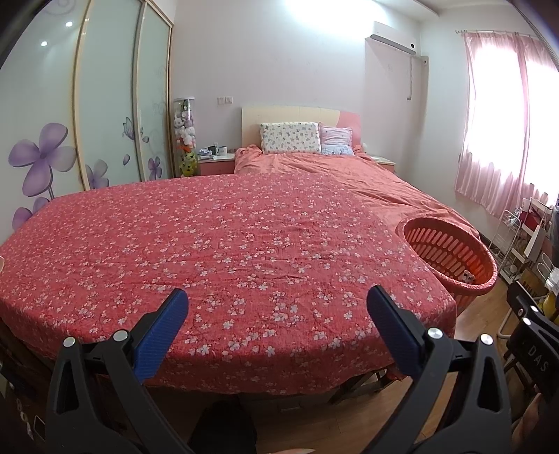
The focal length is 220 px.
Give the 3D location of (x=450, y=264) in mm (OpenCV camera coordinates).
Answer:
(489, 102, 464)

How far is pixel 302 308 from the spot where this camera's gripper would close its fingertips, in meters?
0.121

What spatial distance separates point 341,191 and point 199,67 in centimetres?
249.6

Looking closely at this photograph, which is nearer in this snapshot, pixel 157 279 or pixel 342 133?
pixel 157 279

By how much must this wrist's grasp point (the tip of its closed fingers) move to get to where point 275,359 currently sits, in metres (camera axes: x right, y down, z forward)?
(-0.003, 0.095, 0.055)

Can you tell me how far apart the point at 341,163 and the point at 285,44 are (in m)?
1.678

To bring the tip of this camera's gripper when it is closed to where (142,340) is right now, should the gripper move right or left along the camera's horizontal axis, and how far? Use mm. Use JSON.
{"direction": "left", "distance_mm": 53}

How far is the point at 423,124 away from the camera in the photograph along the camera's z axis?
248.1 cm

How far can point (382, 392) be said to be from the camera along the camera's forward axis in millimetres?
676

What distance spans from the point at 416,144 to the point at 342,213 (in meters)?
3.325

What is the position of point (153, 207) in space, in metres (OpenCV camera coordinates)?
(-0.297, -0.049, 0.449)

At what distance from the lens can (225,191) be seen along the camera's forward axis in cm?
54.6

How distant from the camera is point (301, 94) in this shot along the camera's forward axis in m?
2.270

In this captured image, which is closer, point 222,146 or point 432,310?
point 432,310

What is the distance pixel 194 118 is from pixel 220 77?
594mm

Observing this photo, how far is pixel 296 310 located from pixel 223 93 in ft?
8.620

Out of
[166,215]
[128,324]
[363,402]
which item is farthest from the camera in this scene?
[363,402]

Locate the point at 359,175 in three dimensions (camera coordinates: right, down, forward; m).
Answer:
(0.686, -0.450, 1.708)

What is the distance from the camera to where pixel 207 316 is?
21.6cm

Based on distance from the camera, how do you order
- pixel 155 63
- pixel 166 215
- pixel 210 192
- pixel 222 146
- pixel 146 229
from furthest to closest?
pixel 222 146, pixel 155 63, pixel 210 192, pixel 166 215, pixel 146 229

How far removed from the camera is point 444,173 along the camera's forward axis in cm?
226.2

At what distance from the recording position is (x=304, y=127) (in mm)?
2277

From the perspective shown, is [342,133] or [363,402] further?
[342,133]

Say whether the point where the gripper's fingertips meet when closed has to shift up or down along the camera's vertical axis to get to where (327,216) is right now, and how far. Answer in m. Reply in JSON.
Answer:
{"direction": "up", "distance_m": 0.060}

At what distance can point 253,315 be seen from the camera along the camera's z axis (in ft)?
0.729

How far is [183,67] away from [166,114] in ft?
2.089

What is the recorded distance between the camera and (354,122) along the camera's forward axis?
2.459 metres
